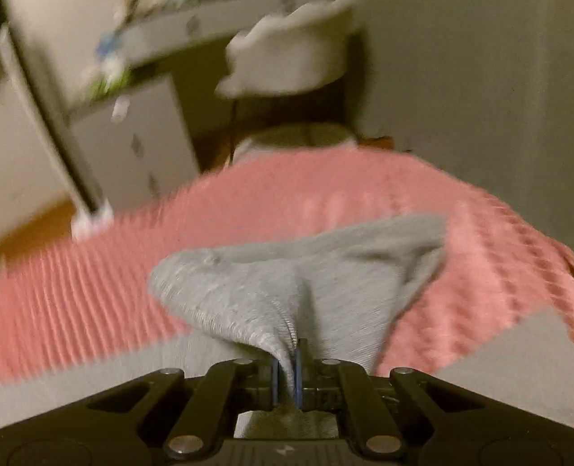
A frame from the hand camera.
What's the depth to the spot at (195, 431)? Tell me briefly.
Its depth is about 0.06 m.
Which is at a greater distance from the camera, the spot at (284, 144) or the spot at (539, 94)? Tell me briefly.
The spot at (284, 144) is further.
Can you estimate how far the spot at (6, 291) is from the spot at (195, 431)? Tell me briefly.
They're about 0.44 m apart.
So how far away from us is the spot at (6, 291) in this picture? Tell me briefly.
The spot at (6, 291) sits about 0.32 m away.
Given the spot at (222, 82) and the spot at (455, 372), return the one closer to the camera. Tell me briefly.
The spot at (455, 372) sits closer.
